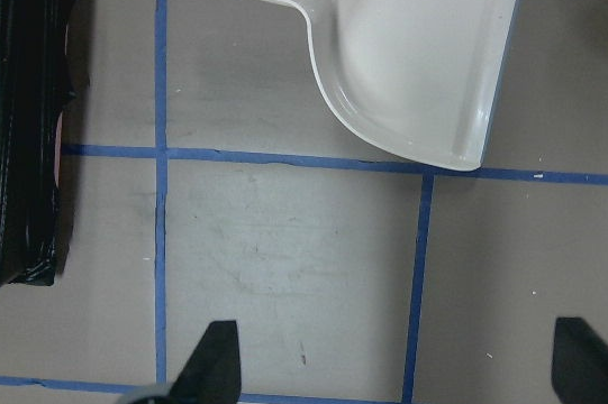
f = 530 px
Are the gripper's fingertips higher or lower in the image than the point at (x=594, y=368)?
higher
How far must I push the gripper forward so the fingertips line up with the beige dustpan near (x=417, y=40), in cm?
31.3
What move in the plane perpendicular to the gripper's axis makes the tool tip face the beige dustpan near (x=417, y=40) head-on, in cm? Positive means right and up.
(+3.1, +10.9)
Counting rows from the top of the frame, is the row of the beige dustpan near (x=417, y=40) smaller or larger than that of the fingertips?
smaller
